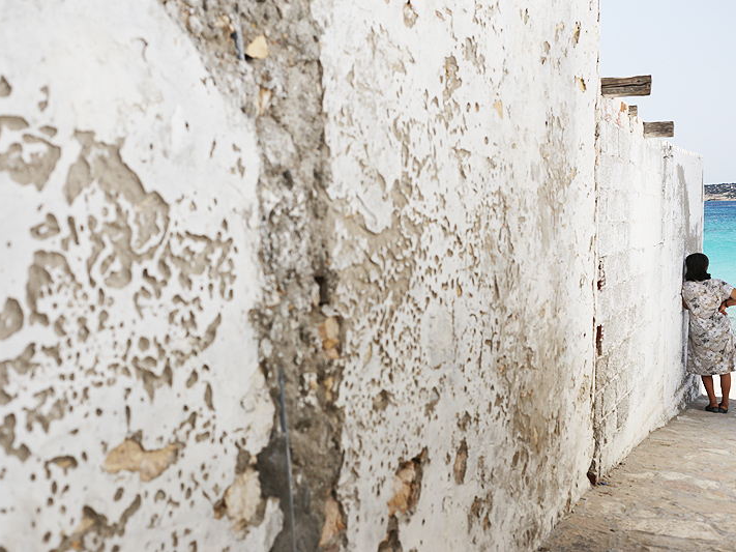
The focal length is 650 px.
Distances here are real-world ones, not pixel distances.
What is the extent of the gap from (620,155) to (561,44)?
5.09 ft

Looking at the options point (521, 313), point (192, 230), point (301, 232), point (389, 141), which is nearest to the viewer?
point (192, 230)

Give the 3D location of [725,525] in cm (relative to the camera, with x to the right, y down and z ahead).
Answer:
(169, 118, 312)

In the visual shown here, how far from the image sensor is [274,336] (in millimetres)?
1253

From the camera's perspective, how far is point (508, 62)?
2.21 meters

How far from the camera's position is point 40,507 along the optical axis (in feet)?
2.82

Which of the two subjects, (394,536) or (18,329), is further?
(394,536)

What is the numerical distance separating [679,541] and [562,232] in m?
1.46

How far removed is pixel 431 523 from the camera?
1780 mm

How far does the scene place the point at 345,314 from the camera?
1413 millimetres

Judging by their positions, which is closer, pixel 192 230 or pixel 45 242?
pixel 45 242

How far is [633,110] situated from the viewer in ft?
16.2

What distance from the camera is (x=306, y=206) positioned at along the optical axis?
52.0 inches

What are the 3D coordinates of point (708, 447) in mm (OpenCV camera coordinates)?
(2401, 1212, 4639)

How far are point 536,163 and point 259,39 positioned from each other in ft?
5.08

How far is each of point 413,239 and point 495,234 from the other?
1.87 feet

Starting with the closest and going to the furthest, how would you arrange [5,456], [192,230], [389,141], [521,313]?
[5,456]
[192,230]
[389,141]
[521,313]

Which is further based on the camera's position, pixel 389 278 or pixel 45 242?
pixel 389 278

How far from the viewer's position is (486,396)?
2.11 m

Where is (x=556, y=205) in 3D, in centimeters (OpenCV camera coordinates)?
(80, -30, 276)

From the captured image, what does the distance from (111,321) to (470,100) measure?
4.40 ft

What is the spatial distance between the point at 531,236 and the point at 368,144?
3.86 ft

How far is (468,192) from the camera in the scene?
1.94m
